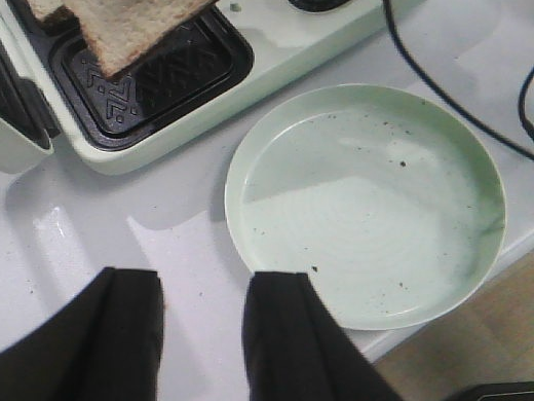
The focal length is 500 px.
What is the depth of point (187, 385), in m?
0.332
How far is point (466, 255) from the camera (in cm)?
33.7
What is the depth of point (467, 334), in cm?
105.6
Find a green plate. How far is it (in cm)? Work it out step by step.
Location: (369, 202)
Opposite edges: (249, 132), (488, 274)
Apparent span = √((488 - 249)² + (274 - 132)²) = 278 px
Real span ≈ 18.5 cm
Distance from the camera = focal length × real span / apparent span = 500 × 18.5 / 278 = 33.3 cm
